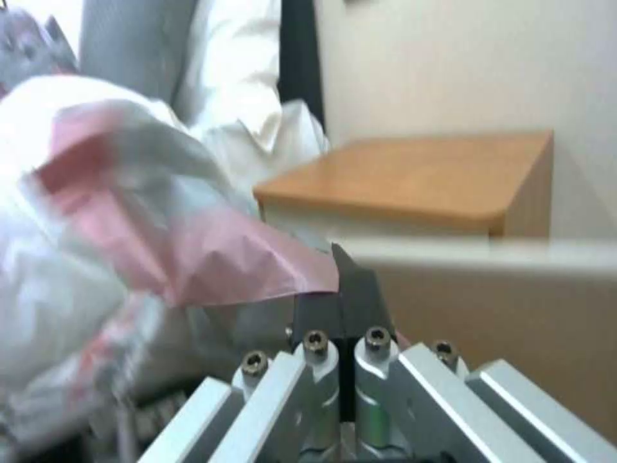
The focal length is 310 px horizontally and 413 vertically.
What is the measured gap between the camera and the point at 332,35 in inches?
29.12

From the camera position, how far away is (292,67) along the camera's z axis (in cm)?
75.7

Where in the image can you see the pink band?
[212, 258]

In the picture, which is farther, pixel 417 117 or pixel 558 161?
pixel 417 117

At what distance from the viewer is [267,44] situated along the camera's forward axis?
0.69 meters

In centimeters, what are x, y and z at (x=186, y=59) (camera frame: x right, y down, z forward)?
(-26.8, -28.6, 68.2)

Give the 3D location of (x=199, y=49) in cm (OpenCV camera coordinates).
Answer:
(-23.6, -29.7, 67.1)

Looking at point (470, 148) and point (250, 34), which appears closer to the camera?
point (470, 148)

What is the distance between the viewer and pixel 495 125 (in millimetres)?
563

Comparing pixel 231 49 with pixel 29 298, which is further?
pixel 231 49

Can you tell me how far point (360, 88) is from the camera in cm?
72.8

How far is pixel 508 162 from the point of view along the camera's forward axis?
415 millimetres

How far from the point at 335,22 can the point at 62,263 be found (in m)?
0.64

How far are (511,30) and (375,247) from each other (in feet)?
1.26

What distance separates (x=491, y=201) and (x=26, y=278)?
520 millimetres

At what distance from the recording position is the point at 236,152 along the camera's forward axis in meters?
0.61

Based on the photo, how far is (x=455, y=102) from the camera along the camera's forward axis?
1.966 ft

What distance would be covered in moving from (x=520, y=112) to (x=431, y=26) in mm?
201
